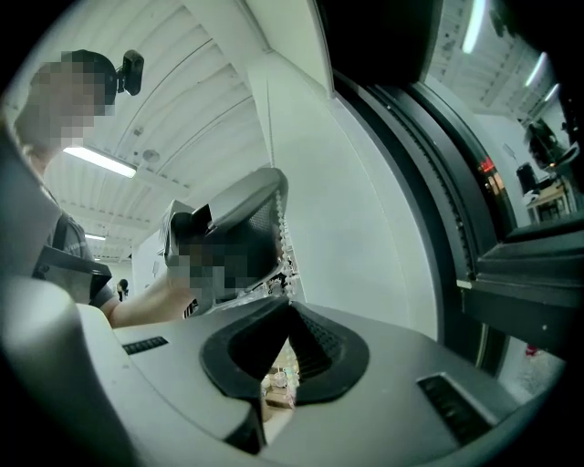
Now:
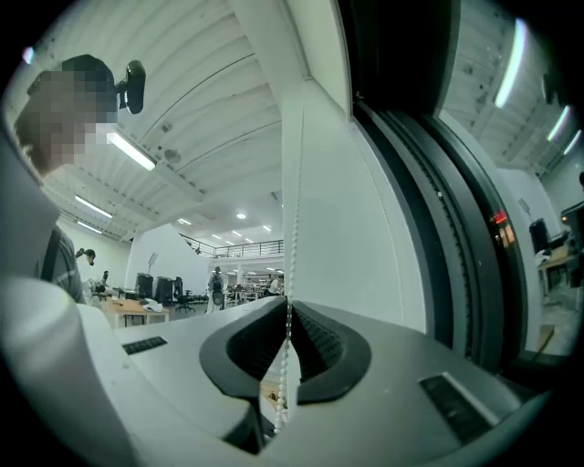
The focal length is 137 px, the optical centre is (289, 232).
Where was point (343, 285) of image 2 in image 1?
[329, 187]
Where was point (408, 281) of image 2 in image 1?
[381, 173]
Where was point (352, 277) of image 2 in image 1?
[335, 179]
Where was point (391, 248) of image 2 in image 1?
[360, 153]
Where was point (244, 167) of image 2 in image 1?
[223, 150]
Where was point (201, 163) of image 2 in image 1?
[180, 157]
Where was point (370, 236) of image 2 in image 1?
[341, 149]
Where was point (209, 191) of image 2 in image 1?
[194, 183]
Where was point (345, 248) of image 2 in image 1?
[324, 161]
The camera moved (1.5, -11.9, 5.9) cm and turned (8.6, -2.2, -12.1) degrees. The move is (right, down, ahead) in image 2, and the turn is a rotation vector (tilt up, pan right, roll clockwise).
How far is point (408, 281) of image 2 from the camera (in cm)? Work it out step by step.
Same point in image 1: (381, 173)
Lens distortion: too large to triangulate
Depth: about 17.4 cm
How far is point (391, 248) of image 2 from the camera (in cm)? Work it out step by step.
Same point in image 1: (360, 153)
Lens distortion: too large to triangulate
Depth: about 19.9 cm
